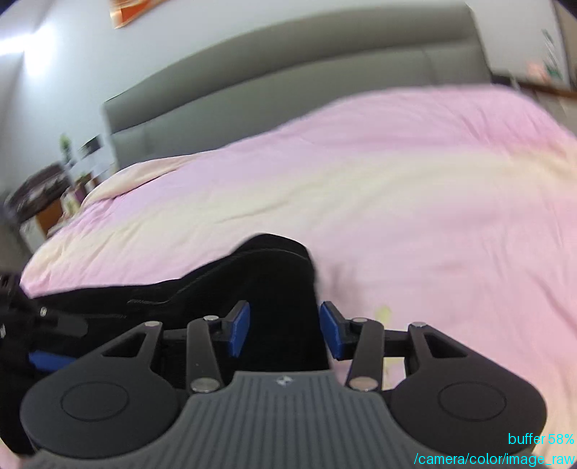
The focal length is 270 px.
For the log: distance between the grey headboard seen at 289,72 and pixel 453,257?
About 100.7 centimeters
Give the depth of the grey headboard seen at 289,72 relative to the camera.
About 92.8 centimeters
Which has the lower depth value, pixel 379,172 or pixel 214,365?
Pixel 214,365
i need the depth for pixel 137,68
About 112.7 centimeters
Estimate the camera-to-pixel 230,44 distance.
About 96.2 centimeters
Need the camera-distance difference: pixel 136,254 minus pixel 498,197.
About 15.1 centimeters
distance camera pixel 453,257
About 22.3 centimeters
